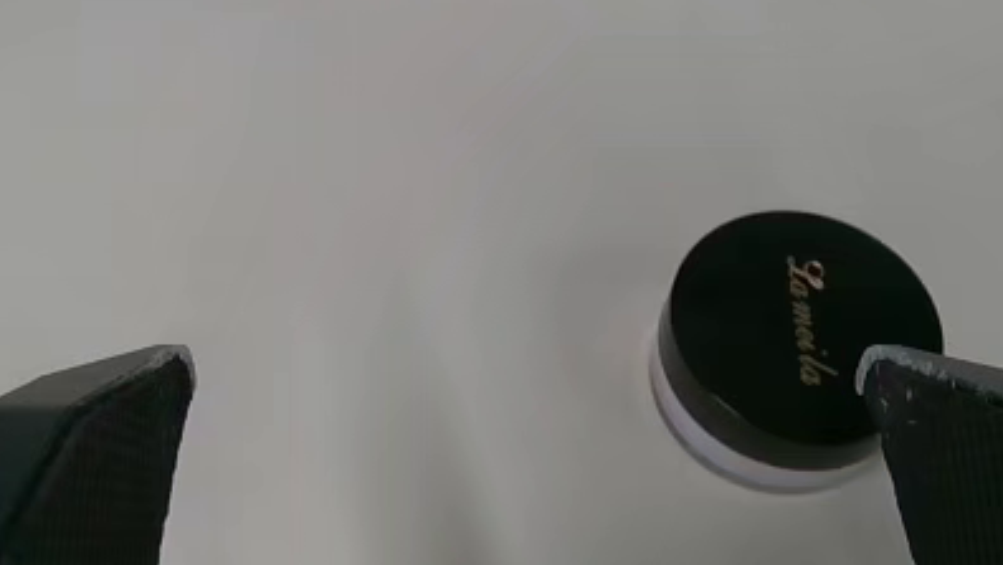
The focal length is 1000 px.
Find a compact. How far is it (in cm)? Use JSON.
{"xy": [776, 310], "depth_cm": 19.2}
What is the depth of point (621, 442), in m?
0.207
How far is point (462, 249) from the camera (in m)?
0.235
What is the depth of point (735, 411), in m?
0.184
